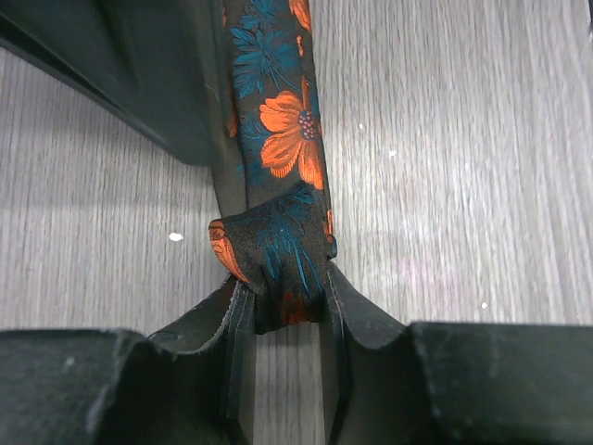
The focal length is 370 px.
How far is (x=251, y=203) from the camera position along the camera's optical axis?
0.143 m

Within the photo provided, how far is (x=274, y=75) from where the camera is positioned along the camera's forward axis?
0.487 feet

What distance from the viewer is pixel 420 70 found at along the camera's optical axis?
0.167 m

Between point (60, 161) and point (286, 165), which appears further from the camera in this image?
point (60, 161)

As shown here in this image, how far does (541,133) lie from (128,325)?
200mm

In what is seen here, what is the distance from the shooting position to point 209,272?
158 millimetres

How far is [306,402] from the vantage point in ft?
0.483

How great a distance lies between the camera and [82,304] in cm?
15.8

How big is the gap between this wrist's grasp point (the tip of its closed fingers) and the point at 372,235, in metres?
0.039

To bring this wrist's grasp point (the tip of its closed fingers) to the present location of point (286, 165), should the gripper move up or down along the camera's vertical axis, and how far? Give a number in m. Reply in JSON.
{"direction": "up", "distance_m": 0.042}

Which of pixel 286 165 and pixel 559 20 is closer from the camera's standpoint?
pixel 286 165

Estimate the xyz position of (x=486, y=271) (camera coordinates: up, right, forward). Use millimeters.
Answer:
(-20, 80, 152)

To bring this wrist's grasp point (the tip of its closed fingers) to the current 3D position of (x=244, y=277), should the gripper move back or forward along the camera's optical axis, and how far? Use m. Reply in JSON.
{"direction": "back", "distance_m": 0.036}

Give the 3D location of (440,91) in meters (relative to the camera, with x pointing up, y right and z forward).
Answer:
(0.061, 0.065, 0.165)

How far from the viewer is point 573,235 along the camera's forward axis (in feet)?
0.502

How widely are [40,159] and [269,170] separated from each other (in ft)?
0.372

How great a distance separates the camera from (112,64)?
10.2cm

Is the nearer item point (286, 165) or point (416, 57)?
point (286, 165)

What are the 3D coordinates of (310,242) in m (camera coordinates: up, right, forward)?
(-0.006, 0.005, 0.130)

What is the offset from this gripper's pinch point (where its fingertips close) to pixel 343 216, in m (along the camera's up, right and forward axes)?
(0.022, 0.023, 0.009)

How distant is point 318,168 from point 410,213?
4.5 cm

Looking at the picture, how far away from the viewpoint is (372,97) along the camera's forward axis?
166 millimetres

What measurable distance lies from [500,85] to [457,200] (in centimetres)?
5.8

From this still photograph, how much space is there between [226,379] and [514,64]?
0.596 feet

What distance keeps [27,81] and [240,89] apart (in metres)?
0.115
